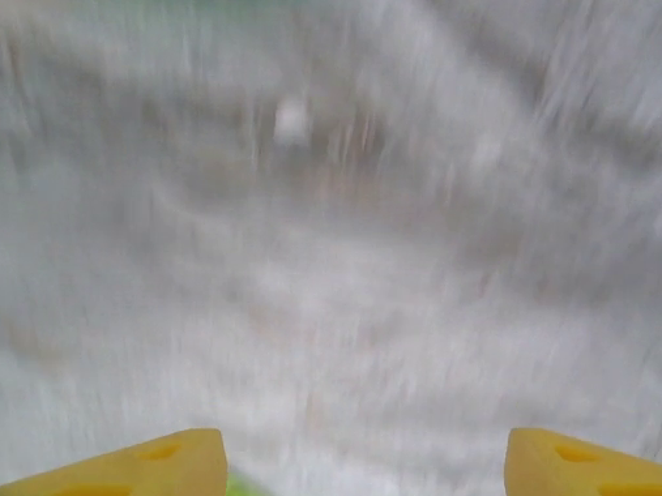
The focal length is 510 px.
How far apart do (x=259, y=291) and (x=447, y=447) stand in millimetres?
138

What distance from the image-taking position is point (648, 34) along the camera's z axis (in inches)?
17.07

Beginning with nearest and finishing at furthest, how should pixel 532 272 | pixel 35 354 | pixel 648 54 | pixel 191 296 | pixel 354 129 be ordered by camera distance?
pixel 35 354 < pixel 191 296 < pixel 354 129 < pixel 532 272 < pixel 648 54

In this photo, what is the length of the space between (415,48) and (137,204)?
20.2 cm

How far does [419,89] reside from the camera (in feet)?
1.079

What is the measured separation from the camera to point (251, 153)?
0.279 m

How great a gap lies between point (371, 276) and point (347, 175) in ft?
0.195

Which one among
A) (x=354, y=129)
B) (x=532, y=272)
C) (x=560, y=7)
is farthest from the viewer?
(x=560, y=7)

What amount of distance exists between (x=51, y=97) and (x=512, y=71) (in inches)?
11.45

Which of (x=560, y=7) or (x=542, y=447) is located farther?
(x=560, y=7)

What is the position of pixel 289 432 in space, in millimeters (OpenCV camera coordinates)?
(-21, 92, 254)

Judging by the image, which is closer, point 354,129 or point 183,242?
point 183,242

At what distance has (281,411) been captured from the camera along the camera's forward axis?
0.837ft

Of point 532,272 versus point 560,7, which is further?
point 560,7

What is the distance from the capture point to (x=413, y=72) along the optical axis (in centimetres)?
33.0

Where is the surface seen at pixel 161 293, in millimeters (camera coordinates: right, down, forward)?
(-81, 22, 247)

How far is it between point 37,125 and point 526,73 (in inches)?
12.31

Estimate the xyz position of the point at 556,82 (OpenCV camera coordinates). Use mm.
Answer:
(169, -124, 377)

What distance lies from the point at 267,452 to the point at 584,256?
0.827ft

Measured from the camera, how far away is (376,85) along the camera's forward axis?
1.042 ft

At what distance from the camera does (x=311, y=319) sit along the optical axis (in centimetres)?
27.1

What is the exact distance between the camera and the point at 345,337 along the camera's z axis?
0.276 metres

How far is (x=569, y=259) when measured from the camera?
0.346 meters
